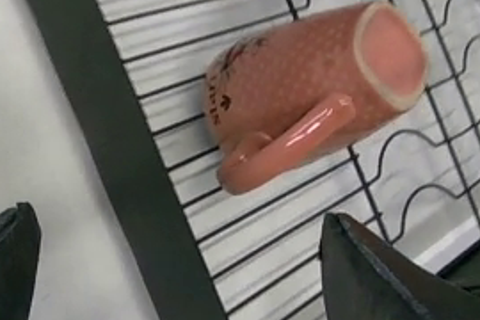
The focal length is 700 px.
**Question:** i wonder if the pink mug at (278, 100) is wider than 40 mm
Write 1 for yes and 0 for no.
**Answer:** 1

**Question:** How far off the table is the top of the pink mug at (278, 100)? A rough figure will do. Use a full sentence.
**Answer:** Measured up from the table, the highest point of the pink mug at (278, 100) is at 116 mm.

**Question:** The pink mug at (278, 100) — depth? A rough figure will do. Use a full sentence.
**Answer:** Measured from the camera, the pink mug at (278, 100) is 287 mm away.

